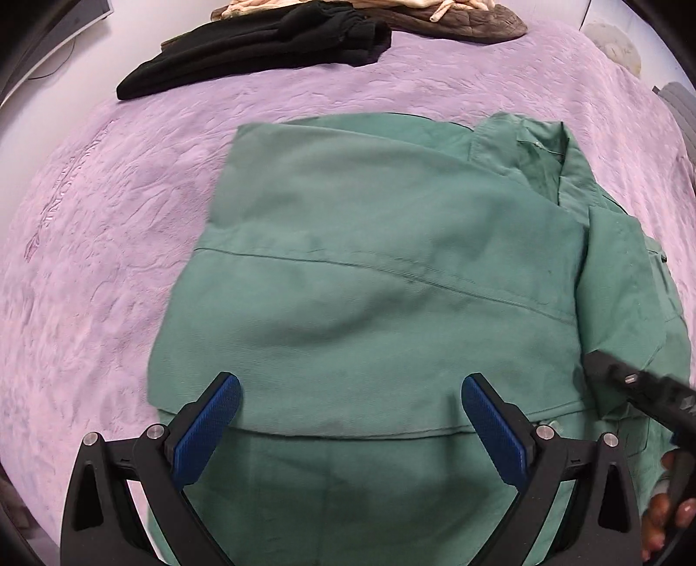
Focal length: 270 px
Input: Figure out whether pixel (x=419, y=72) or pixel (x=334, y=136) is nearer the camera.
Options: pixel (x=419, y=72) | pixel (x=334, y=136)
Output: pixel (x=334, y=136)
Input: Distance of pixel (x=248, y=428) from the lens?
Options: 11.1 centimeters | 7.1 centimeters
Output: 11.1 centimeters
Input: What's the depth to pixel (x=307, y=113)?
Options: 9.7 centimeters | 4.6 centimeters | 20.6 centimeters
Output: 20.6 centimeters
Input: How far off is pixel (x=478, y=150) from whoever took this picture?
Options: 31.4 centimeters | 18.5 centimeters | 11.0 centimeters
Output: 18.5 centimeters
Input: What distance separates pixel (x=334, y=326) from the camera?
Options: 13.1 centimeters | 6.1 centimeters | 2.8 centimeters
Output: 13.1 centimeters
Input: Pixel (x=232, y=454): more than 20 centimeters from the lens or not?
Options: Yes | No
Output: No
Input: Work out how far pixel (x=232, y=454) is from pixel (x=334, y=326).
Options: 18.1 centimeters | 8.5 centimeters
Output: 8.5 centimeters
